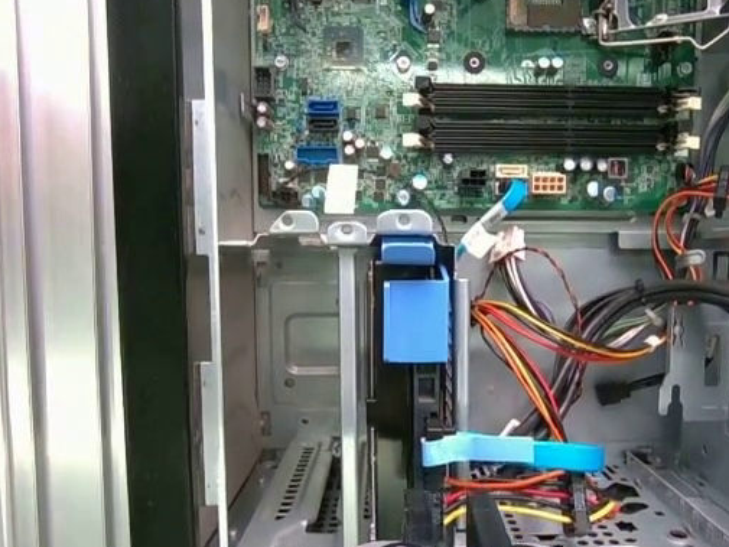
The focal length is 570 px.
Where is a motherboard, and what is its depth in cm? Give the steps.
Location: (430, 75)
Opposite edges: (254, 79), (693, 79)
Apparent size = 693 - 254 = 439 px
Actual size ~ 24.1 cm
Distance from the camera = focal length * actual size / apparent size = 570 * 24.1 / 439 = 31.3 cm
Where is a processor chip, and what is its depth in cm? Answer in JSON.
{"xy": [543, 2], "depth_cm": 31.0}
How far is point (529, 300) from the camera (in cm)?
30.4
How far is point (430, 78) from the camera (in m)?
0.30
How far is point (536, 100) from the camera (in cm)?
31.0
